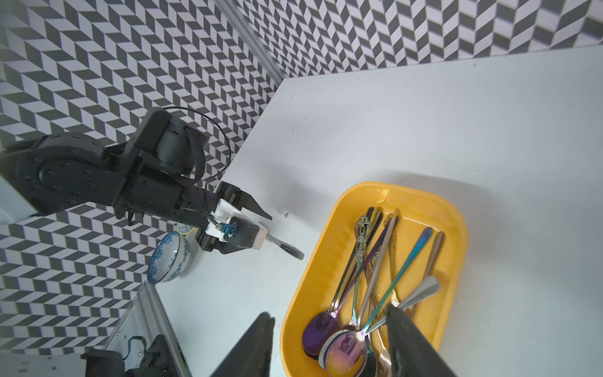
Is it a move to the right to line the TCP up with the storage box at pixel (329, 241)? Yes.
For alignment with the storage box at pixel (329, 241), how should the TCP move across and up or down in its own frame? The gripper should go 20 millimeters to the right and 102 millimeters down.
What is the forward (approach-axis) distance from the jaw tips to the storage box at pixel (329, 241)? That'd be 183 millimeters.
